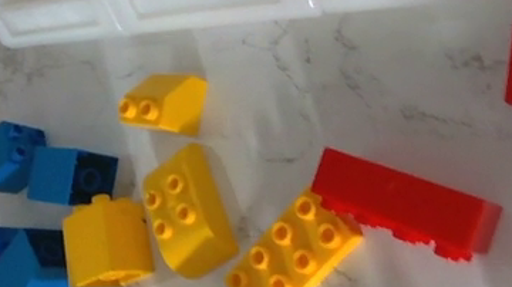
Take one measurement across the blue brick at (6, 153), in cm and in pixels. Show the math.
Actual size ≈ 4.8 cm
Opposite edges: (0, 192), (11, 123)
Size in the image = √((11 - 0)² + (192 - 123)²) = 70 px
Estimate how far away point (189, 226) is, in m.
0.27
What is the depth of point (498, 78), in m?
0.22
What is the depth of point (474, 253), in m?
0.19
